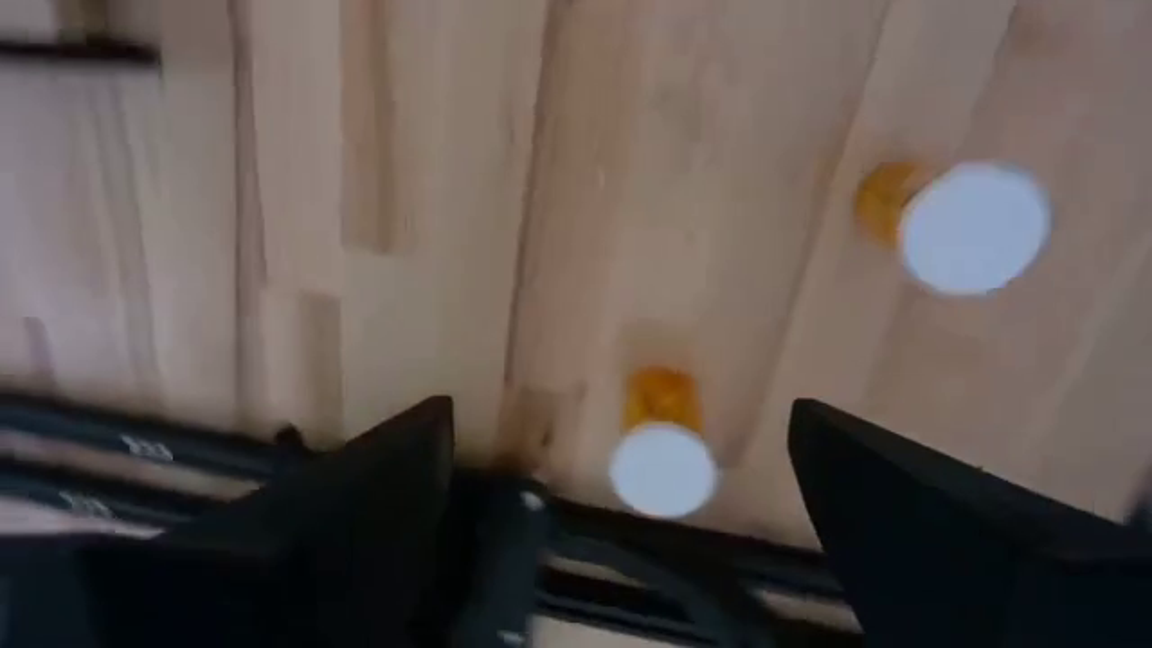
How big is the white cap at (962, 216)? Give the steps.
Actual size ≈ 4.6 cm
Edges: (930, 184), (1019, 273)
Apparent size = √((1019 − 930)² + (273 − 184)²) = 126 px
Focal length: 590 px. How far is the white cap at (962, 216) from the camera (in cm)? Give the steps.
Depth = focal length × actual size ÷ apparent size = 590 × 4.6 ÷ 126 = 21.5 cm
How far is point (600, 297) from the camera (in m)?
0.300
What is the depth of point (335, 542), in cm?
6.3
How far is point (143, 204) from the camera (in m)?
0.308
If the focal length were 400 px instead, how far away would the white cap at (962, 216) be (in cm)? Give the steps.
Depth = focal length × actual size ÷ apparent size = 400 × 4.6 ÷ 126 = 14.6 cm
